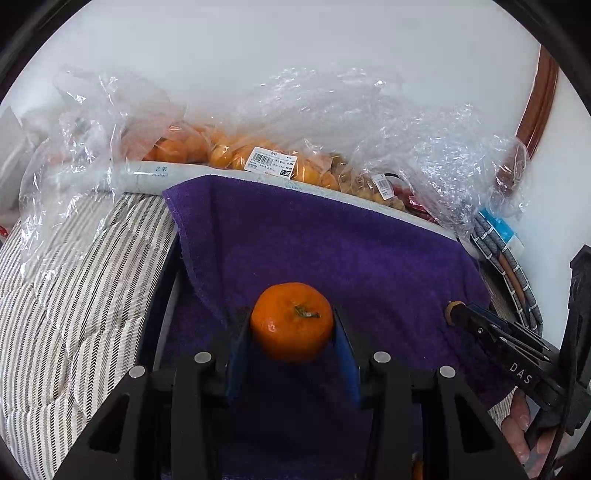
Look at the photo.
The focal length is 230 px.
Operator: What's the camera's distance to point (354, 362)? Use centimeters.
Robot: 7.2 centimeters
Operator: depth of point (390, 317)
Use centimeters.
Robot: 17.1 centimeters
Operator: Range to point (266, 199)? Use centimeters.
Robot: 19.2 centimeters
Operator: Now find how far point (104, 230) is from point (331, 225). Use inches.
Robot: 8.4 inches
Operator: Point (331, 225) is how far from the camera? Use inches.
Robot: 8.3 inches
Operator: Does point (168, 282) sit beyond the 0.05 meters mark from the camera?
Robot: Yes
